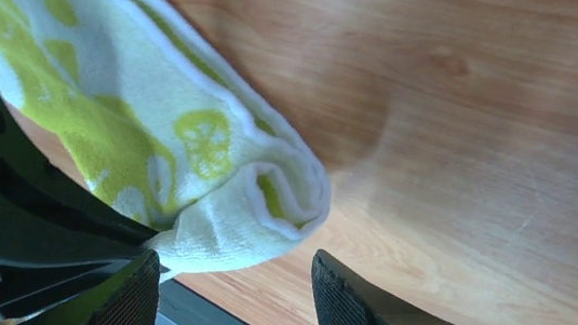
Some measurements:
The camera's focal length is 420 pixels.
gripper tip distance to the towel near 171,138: 5.6 cm
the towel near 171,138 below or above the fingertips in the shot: above
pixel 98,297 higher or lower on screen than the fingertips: lower
